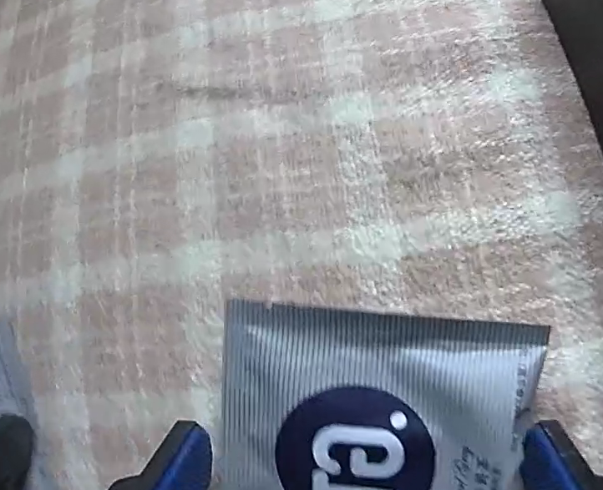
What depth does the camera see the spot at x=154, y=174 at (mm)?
148 millimeters

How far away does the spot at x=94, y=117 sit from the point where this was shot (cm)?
16.1 centimeters

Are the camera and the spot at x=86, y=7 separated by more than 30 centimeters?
no

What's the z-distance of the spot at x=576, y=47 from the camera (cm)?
12.1 centimeters

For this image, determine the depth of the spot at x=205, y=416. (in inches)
5.0 inches

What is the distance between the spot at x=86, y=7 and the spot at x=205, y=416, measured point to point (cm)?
16.3 centimeters

